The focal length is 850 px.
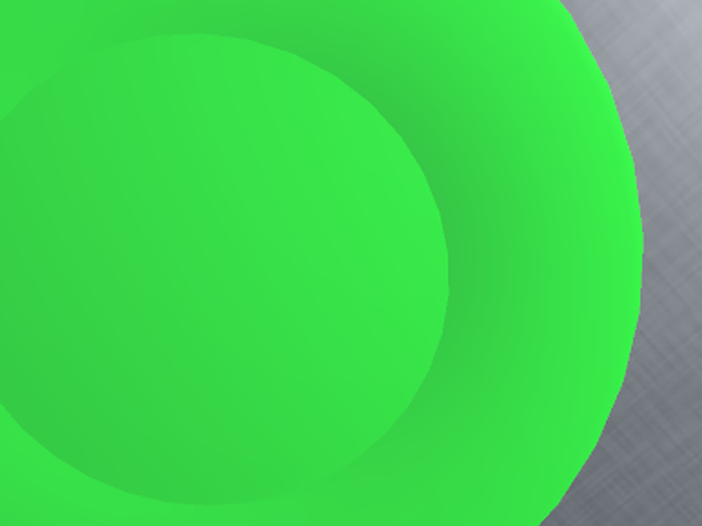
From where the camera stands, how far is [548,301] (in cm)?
22.5

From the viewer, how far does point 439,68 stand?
0.209m

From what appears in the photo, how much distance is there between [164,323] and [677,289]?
0.143 meters

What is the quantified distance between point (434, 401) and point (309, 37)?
10.5 centimetres

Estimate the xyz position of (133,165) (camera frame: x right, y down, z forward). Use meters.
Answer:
(-0.056, -0.025, 0.218)

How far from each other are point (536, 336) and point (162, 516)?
0.389ft

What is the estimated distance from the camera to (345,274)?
0.229 meters

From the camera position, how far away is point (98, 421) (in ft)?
0.778

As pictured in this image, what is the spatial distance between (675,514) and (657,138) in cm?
11.6

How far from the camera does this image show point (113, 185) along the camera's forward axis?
21.9 cm

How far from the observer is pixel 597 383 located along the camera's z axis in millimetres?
229

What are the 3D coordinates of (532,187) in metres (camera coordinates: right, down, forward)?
(0.046, -0.019, 0.217)

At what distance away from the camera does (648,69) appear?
0.725 ft

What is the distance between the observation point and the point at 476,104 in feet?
0.693

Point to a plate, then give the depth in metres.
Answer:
(195, 263), 0.226 metres
